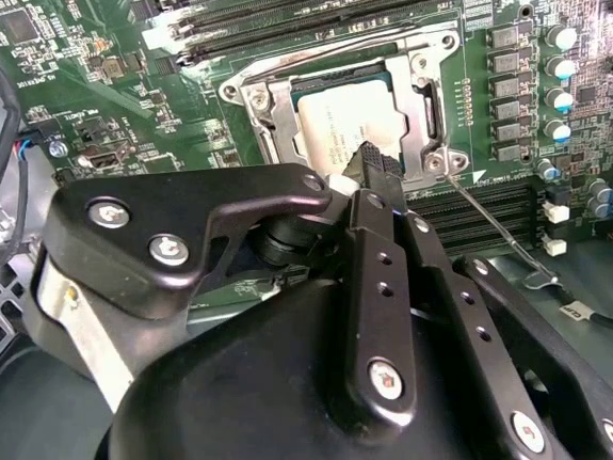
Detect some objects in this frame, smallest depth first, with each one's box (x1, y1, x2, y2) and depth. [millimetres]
1. silver cylindrical capacitor: [545, 25, 578, 51]; 165 mm
2. silver cylindrical capacitor: [545, 55, 577, 80]; 171 mm
3. black cable: [0, 157, 29, 267]; 171 mm
4. metal cpu socket bracket: [219, 21, 461, 191]; 176 mm
5. silver cylindrical capacitor: [545, 88, 574, 113]; 177 mm
6. silver cylindrical capacitor: [544, 118, 571, 142]; 185 mm
7. silver cylindrical capacitor: [536, 158, 561, 181]; 196 mm
8. silver cylindrical capacitor: [588, 178, 613, 204]; 203 mm
9. silver cylindrical capacitor: [587, 197, 611, 219]; 207 mm

